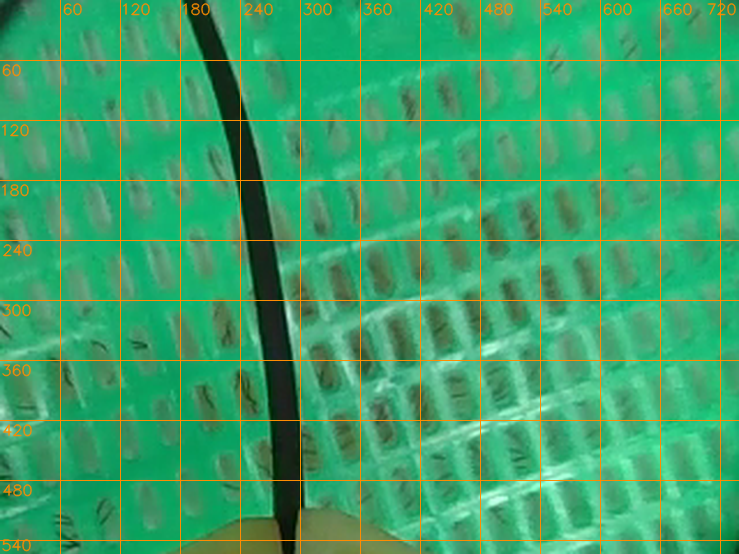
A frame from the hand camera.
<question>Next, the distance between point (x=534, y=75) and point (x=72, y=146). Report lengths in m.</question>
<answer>0.075</answer>
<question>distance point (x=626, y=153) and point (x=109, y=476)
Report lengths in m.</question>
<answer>0.099</answer>
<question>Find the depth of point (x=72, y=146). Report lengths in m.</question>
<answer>0.135</answer>
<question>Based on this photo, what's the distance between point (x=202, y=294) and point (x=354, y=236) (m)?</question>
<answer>0.026</answer>
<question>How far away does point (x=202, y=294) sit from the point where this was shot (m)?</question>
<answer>0.140</answer>
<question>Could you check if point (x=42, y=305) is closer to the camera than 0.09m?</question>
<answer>Nope.</answer>
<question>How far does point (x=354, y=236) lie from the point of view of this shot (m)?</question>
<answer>0.145</answer>
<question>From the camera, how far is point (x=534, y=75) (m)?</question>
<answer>0.150</answer>
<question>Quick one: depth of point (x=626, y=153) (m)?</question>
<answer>0.154</answer>
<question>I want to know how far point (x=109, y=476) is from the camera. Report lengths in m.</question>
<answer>0.137</answer>
